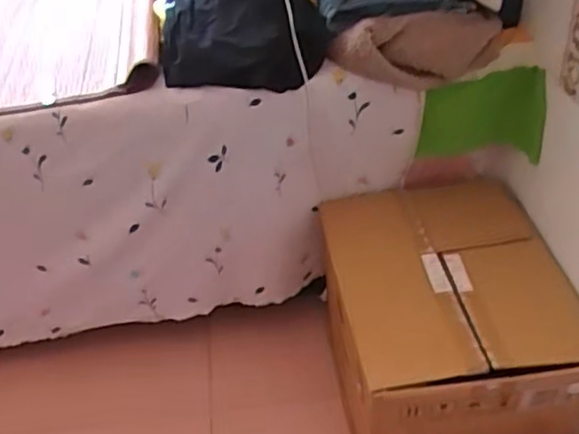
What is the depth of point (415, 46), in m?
0.961
